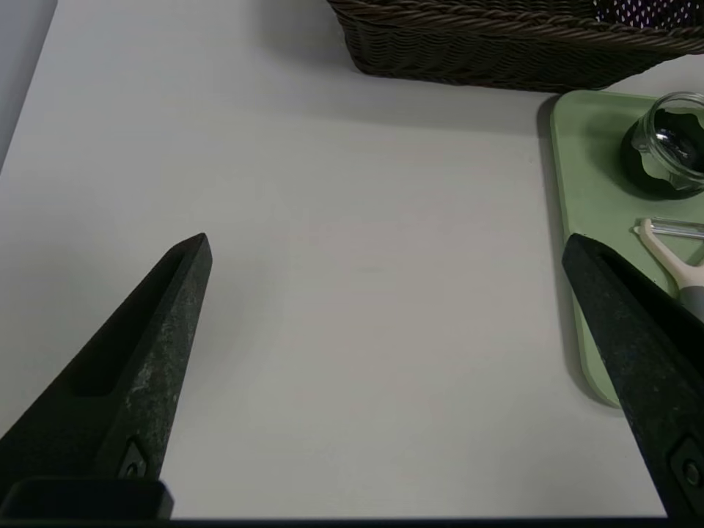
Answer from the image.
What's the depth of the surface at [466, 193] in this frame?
Its depth is about 0.378m.

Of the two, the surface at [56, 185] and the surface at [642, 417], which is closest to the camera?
The surface at [642, 417] is in front.

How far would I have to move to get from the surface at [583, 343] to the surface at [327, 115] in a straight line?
It comes to 0.263m.

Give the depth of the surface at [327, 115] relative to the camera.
Approximately 0.391m.

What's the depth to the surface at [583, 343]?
0.338m from the camera.

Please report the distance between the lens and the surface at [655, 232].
That's 0.379m.

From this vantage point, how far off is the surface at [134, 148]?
It's 0.363m away.

